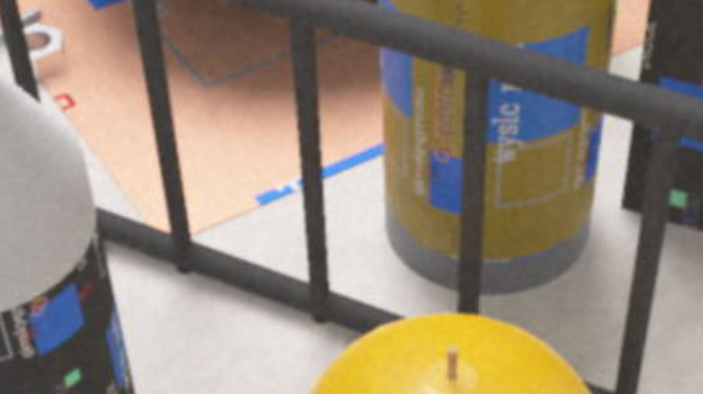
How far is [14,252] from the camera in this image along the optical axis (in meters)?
0.342

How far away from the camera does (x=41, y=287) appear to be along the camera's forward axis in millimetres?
353

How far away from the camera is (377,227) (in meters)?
0.504

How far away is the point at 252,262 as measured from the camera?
0.479 m

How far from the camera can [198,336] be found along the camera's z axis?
0.470 m

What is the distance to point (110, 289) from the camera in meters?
0.387
